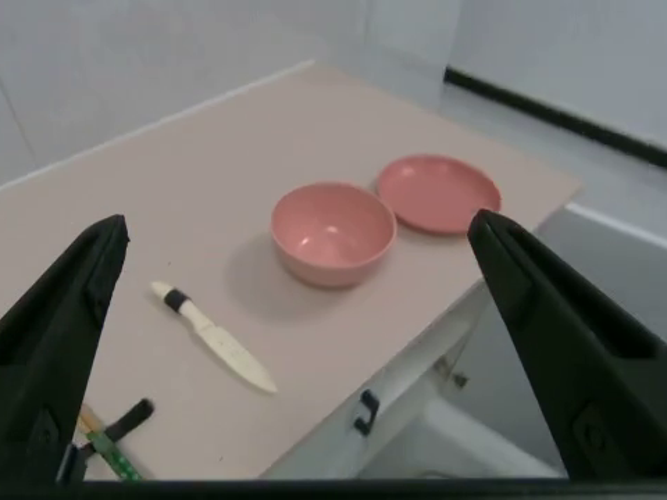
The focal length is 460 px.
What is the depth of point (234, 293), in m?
0.559
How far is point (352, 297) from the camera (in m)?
0.548
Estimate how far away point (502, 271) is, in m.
0.112
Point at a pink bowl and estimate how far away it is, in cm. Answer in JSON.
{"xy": [334, 227], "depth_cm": 60.4}
